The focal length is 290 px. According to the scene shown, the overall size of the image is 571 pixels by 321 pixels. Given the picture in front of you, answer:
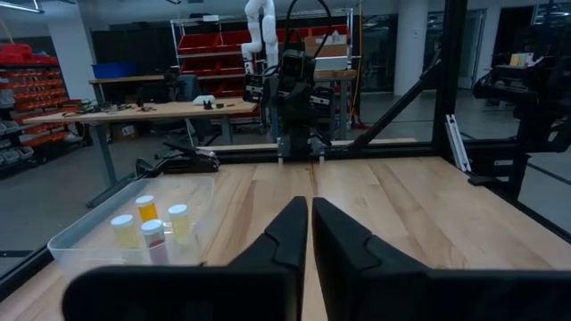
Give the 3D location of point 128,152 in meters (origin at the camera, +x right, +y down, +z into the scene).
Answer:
(-2.408, -0.163, 4.361)

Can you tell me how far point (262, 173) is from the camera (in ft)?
2.406

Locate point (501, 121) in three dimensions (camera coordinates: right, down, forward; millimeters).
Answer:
(2790, -546, 3720)

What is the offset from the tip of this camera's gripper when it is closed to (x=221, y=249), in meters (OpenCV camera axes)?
(-0.109, 0.110, 0.325)

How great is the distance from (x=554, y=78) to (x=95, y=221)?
0.945m

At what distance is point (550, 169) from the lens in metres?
2.616

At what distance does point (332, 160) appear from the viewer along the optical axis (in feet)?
2.600

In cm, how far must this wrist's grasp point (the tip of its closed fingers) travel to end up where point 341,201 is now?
46.5

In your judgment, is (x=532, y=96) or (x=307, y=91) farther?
(x=532, y=96)

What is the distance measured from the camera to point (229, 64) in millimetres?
4387

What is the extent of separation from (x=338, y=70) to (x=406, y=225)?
2052mm

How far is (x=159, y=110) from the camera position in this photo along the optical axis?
2.465m

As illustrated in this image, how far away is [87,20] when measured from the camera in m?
4.426

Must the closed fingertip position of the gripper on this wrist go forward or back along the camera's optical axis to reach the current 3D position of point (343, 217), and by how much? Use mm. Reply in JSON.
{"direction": "back", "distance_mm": 23}

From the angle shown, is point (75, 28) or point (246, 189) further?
point (75, 28)

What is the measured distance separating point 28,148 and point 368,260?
5.876m

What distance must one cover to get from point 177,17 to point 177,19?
5.2cm

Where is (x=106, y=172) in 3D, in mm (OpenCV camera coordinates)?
(-1966, 97, 3116)

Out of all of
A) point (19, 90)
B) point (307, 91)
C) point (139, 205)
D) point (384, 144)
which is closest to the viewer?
point (139, 205)

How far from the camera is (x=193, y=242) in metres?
0.397

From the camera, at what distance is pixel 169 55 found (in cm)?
440.6

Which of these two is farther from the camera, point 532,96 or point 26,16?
point 26,16

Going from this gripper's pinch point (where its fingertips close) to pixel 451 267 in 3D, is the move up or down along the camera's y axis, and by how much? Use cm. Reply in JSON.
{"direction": "down", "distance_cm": 11.4}

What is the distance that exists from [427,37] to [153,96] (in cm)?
425.6

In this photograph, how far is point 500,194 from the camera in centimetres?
54.6

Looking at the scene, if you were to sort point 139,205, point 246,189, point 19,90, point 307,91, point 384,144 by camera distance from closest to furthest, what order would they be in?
point 139,205, point 307,91, point 246,189, point 384,144, point 19,90

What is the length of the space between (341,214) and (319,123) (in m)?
0.539
